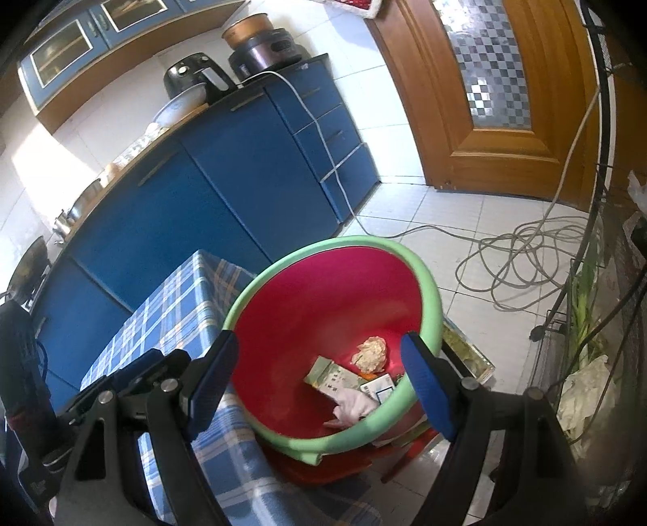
camera depth of pixel x=222, y=374 (cm) = 8.7
pixel x=470, y=309 or pixel x=229, y=406 in front = pixel x=229, y=406
pixel x=376, y=148 depth estimate (cm) = 115.0
measured distance pixel x=267, y=467 to pixel x=376, y=148 (cm) = 131.0
